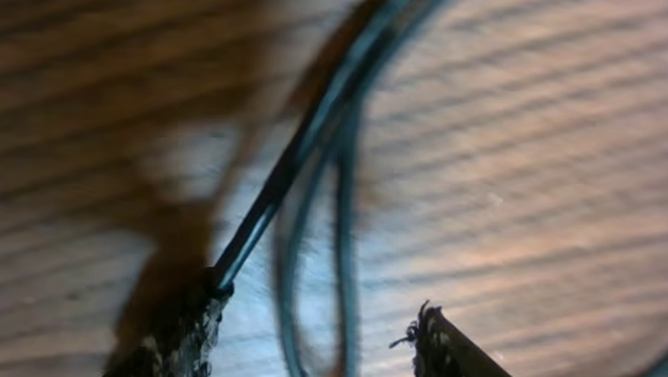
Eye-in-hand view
Query: Going by depth from the camera, is the point at (568, 366) the nearer one relative to the point at (603, 9)?
[1] No
[2] Yes
Result: [1]
Query: Depth comparison between the point at (591, 344) and the point at (203, 23): which is farther?
[1] the point at (203, 23)
[2] the point at (591, 344)
Result: [2]
Query: Which is farther out, the point at (318, 313) or the point at (377, 12)?
[1] the point at (377, 12)
[2] the point at (318, 313)
Result: [2]
Query: Can you estimate how far the point at (377, 12) is from the point at (318, 313)?
[1] 3 inches
[2] 5 inches
Result: [1]
Query: Camera distance of the point at (70, 268)?
[1] 16 inches
[2] 4 inches
[3] 8 inches
Result: [2]
